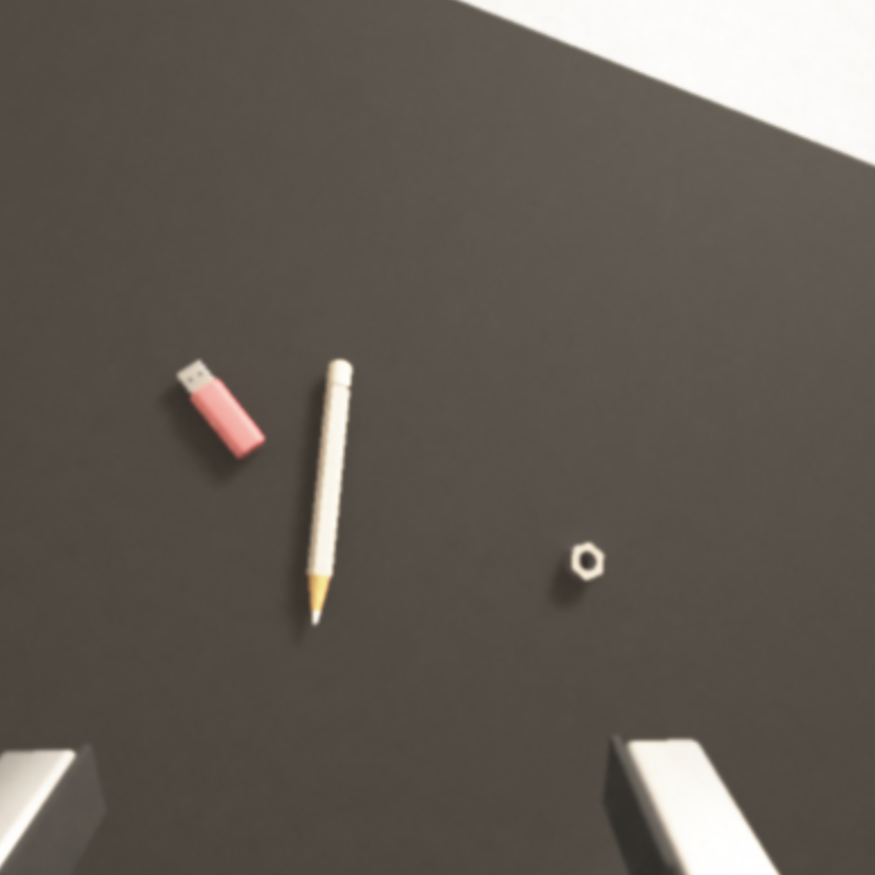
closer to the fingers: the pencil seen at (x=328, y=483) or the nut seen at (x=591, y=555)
The pencil.

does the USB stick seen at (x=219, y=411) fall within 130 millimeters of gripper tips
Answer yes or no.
No.

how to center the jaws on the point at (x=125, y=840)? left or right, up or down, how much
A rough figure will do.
105 millimeters left; 140 millimeters down.

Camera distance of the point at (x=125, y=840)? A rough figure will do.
255 millimeters.

